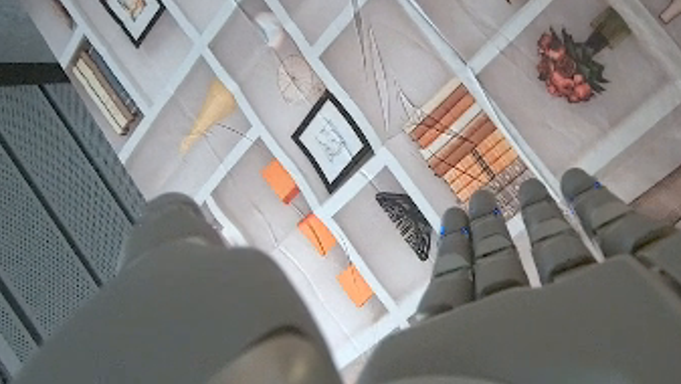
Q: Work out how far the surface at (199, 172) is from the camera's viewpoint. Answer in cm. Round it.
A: 83
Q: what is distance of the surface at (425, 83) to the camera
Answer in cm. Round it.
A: 60
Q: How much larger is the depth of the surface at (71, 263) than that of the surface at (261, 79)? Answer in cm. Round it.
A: 77
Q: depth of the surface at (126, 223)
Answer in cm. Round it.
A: 167
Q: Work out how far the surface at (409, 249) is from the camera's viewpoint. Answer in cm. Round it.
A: 65
